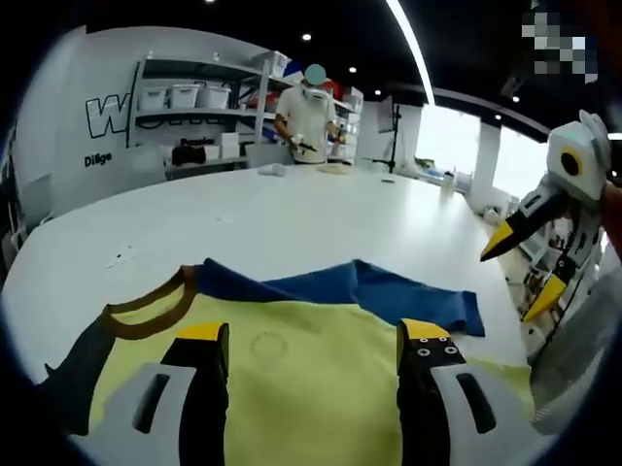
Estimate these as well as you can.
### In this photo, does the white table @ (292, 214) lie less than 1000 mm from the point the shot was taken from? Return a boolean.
True

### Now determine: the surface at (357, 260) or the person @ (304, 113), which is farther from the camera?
The person @ (304, 113)

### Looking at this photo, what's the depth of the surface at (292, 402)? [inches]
~4.3 in

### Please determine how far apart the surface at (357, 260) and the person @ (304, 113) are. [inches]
~56.8 in

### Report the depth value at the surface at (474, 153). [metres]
~3.696 m

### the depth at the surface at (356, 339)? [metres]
~0.170 m

